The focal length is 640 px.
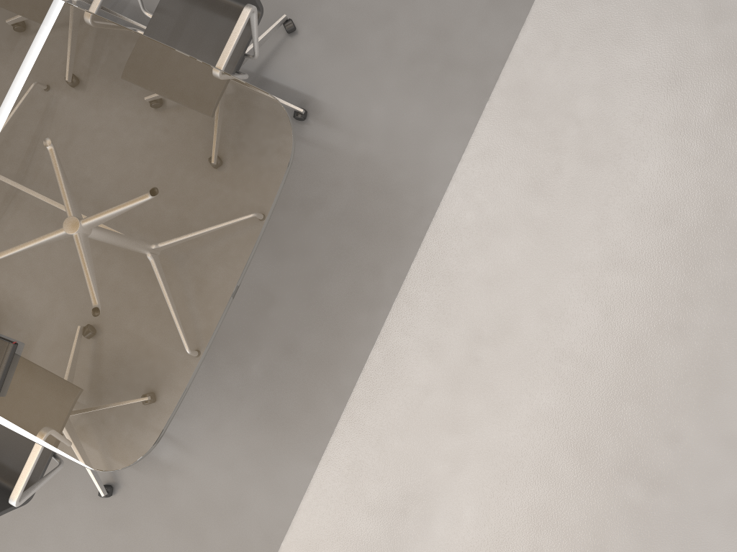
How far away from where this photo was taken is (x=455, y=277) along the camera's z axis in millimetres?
2615

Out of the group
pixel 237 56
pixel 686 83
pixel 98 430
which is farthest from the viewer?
pixel 686 83

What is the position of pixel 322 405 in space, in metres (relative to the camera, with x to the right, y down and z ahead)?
(-0.19, 0.54, 2.63)

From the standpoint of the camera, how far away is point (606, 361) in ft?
8.17

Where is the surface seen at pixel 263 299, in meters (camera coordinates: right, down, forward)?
(-0.45, 0.10, 2.72)

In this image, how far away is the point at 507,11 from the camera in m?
2.70

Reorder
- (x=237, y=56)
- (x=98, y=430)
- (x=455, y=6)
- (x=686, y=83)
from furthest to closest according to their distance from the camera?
1. (x=455, y=6)
2. (x=686, y=83)
3. (x=237, y=56)
4. (x=98, y=430)

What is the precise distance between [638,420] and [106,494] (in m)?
2.17

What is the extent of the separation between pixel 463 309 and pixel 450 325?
9 centimetres

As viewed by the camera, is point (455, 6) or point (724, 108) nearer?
point (724, 108)

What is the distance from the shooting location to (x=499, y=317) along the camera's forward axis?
2570mm

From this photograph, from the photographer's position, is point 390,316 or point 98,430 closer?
point 98,430

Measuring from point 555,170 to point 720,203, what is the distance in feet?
2.09

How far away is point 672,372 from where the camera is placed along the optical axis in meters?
2.45

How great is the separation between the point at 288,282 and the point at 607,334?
51.5 inches

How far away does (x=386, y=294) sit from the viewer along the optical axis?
2.64 meters

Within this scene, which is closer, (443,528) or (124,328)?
(124,328)

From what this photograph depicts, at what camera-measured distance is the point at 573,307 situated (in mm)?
2531

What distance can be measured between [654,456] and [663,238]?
84 centimetres

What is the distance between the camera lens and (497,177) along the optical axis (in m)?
2.63

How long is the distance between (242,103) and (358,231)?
0.82 meters

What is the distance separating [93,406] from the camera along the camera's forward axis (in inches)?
79.4

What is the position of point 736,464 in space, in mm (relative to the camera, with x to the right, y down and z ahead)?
(1374, 705, 2381)
